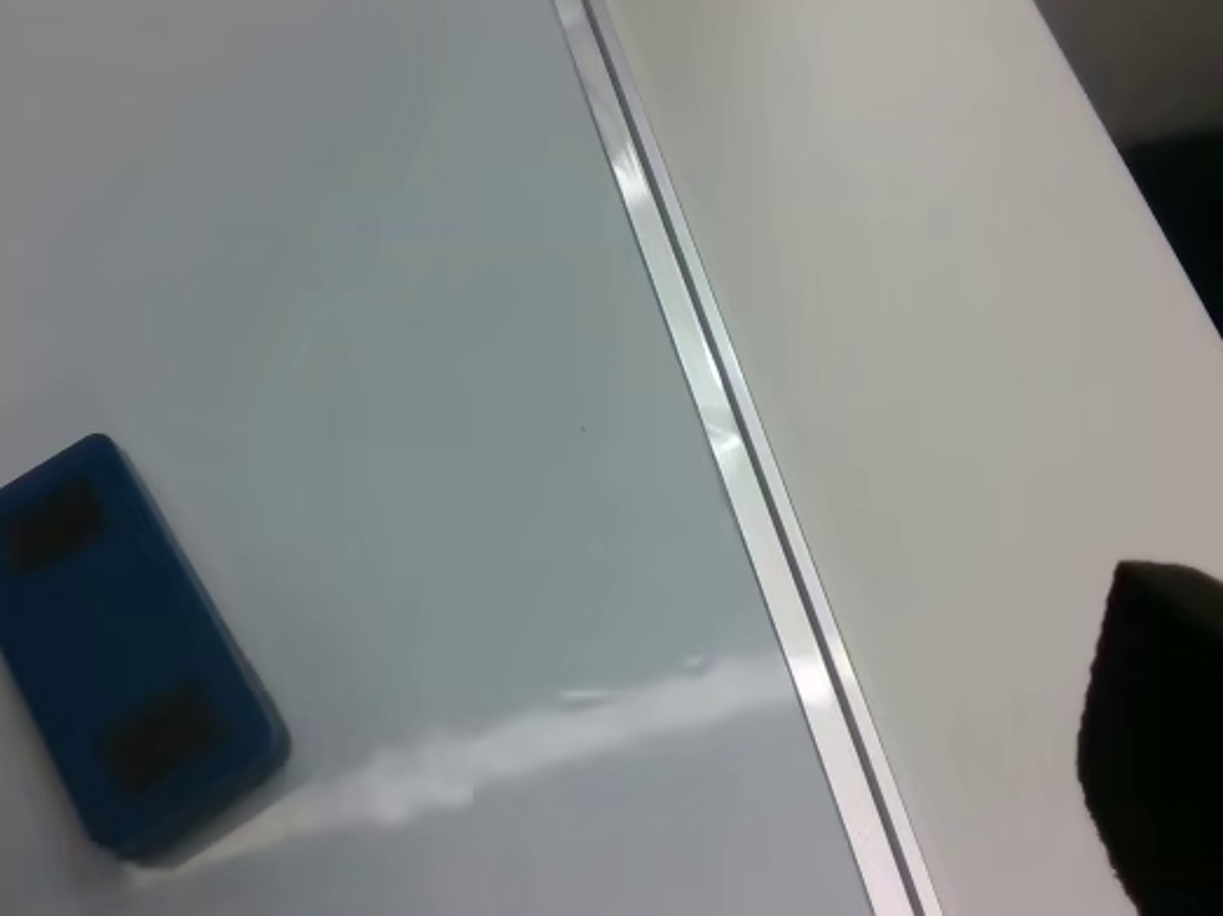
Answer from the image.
- the eraser grip opening: 0.056 meters
- foreground pick, the pale tabletop vs the eraser: the eraser
- the eraser span: 0.117 meters
